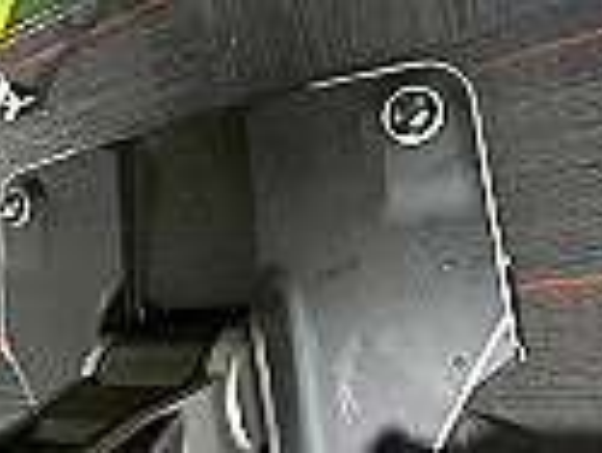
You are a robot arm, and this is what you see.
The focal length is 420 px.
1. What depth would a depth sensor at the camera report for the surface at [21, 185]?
552 mm
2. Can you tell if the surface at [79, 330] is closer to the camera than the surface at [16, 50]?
yes
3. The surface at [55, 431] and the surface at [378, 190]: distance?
343 mm
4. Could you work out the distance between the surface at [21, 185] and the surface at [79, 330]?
221 mm
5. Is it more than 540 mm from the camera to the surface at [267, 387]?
no
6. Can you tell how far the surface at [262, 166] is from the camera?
459 mm
